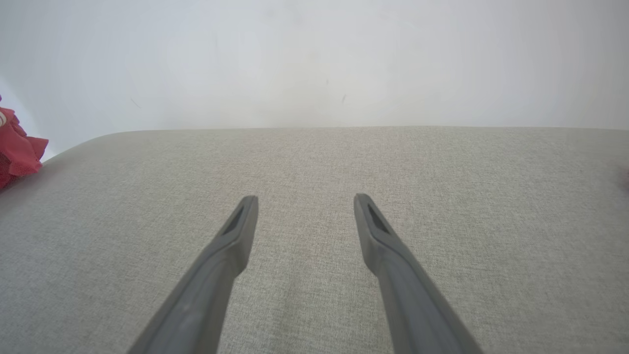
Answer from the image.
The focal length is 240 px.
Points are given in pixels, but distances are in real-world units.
Q1. How long would a straight line from the spot at (284, 247) to the spot at (221, 205) be?
A1. 87 mm

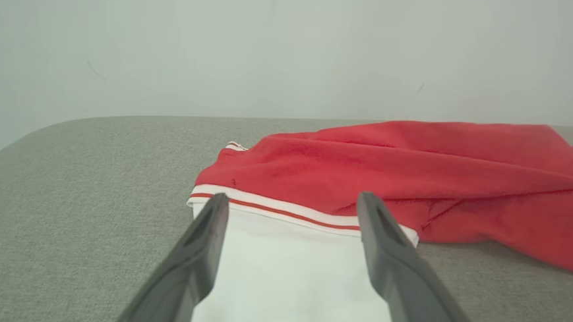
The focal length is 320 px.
Q2. How long would a straight line from the spot at (207, 249) to the spot at (545, 54) be?
A2. 715 mm

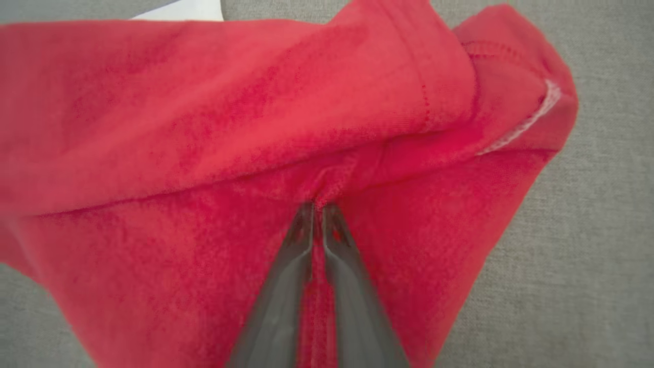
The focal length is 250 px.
Q3. How long would a straight line from the spot at (384, 269) to the spot at (368, 246) be?
A3. 11 mm

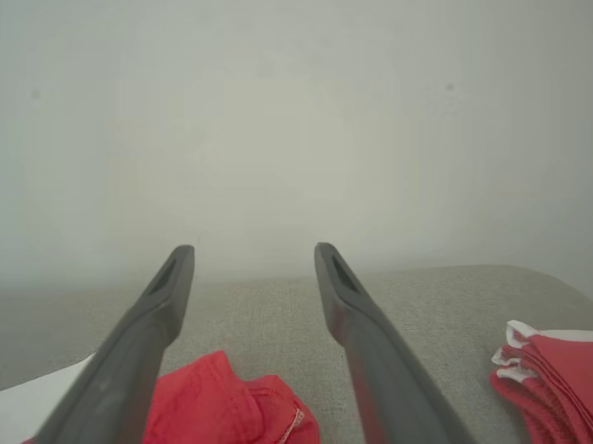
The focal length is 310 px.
Q4. How long would a straight line from the spot at (580, 232) to the spot at (524, 170) be?
A4. 173 mm

